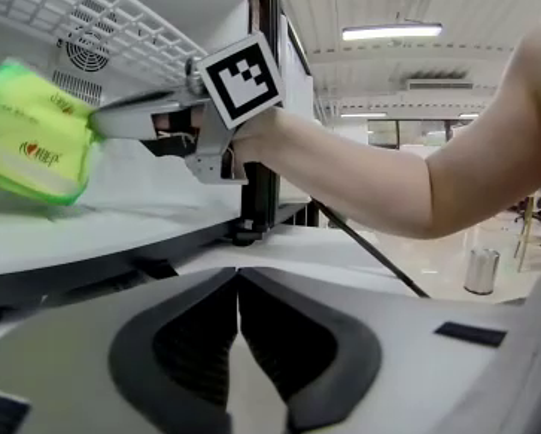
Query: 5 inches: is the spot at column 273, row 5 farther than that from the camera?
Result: yes
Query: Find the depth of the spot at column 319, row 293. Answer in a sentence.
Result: The spot at column 319, row 293 lies at roughly 3.5 inches from the camera.
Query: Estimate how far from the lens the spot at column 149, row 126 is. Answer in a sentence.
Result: The spot at column 149, row 126 lies at roughly 7.0 inches from the camera.
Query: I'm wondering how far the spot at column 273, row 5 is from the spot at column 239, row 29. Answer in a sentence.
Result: As the crow flies, the spot at column 239, row 29 to the spot at column 273, row 5 is 3.2 inches.
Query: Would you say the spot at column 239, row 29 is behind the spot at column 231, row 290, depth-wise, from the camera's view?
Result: yes
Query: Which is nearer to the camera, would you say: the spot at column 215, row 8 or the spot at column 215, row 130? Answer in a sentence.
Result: Between the spot at column 215, row 130 and the spot at column 215, row 8, the nearer to the camera turns out to be the spot at column 215, row 130.
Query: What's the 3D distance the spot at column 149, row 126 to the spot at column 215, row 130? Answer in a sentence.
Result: The estimated distance from the spot at column 215, row 130 to the spot at column 149, row 126 is 2.5 inches.
